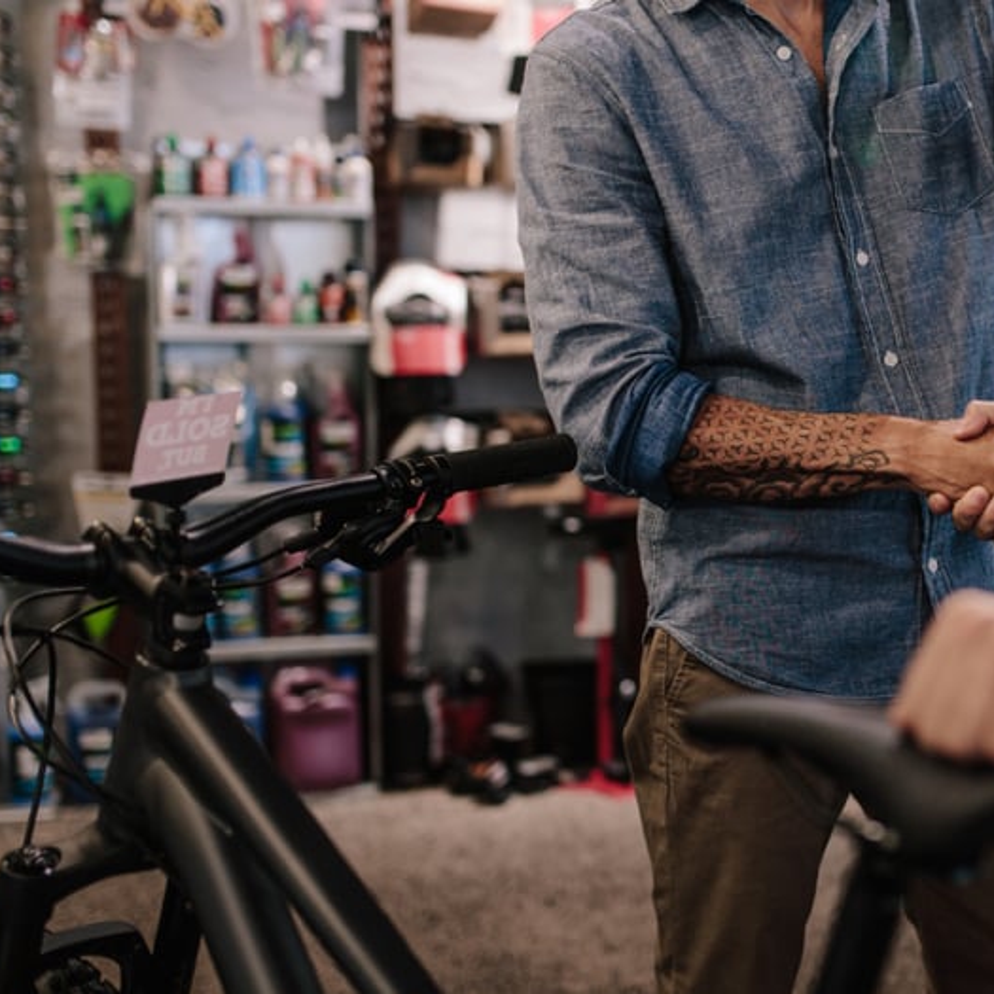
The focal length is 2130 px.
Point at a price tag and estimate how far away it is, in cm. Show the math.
Location: (186, 440)
Edges: (131, 479), (243, 396)
Size in pixels = √((243 - 131)² + (479 - 396)²) = 139 px
Real size ≈ 10.5 cm
Depth = focal length · real size / size in pixels = 2130 · 10.5 / 139 = 160.9 cm
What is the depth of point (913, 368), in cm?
184.1
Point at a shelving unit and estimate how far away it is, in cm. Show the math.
Location: (258, 373)
Edges: (235, 203), (366, 773)
Size in pixels = √((366 - 235)² + (773 - 203)²) = 585 px
Real size ≈ 121.7 cm
Depth = focal length · real size / size in pixels = 2130 · 121.7 / 585 = 443.1 cm
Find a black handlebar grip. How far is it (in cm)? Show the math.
Location: (510, 461)
Edges: (445, 470), (574, 451)
Size in pixels = √((574 - 445)² + (470 - 451)²) = 130 px
Real size ≈ 10.7 cm
Depth = focal length · real size / size in pixels = 2130 · 10.7 / 130 = 175.3 cm
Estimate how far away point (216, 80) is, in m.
4.524
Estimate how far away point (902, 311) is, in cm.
183.8
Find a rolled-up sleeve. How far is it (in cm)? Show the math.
Location: (601, 277)
Edges: (555, 33), (639, 493)
Size in pixels = √((639 - 555)² + (493 - 33)²) = 468 px
Real size ≈ 39.6 cm
Depth = focal length · real size / size in pixels = 2130 · 39.6 / 468 = 180.2 cm
